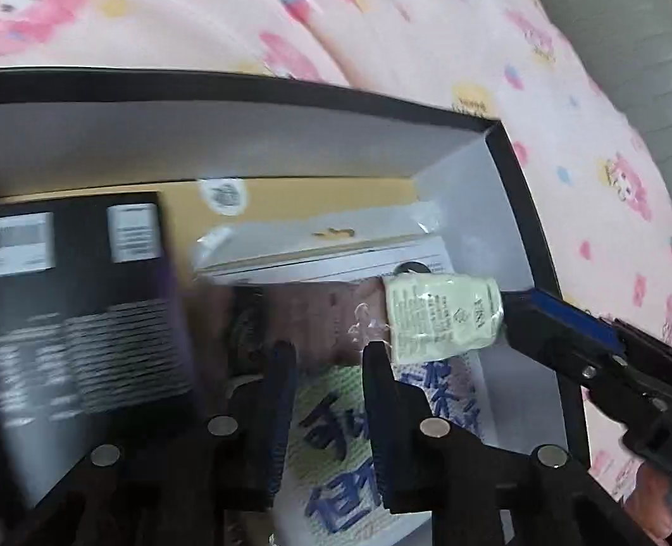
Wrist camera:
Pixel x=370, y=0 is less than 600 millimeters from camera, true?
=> yes
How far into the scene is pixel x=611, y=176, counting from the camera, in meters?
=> Around 0.329 meters.
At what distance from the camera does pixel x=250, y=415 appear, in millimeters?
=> Maybe 85 millimeters.
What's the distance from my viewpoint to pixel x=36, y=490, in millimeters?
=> Close to 93 millimeters.
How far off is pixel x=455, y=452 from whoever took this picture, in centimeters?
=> Maybe 7.1 centimeters.
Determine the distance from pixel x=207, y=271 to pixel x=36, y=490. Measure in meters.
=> They're about 0.117 meters apart.
